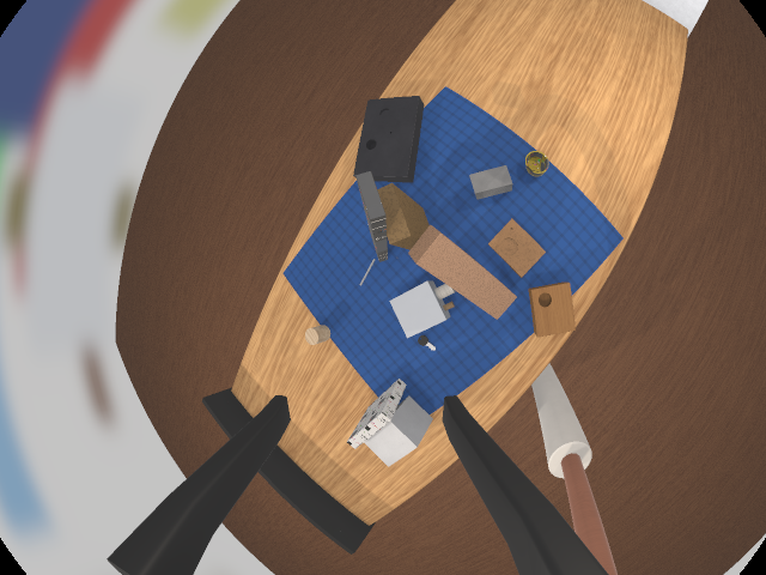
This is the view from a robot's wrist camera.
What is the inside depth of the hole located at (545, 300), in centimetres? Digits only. 1.8
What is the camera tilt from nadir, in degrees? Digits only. 23
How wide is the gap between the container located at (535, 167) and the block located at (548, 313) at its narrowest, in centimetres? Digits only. 18.3
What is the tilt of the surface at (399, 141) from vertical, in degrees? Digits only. 90
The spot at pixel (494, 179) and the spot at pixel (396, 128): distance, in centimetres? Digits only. 21.0
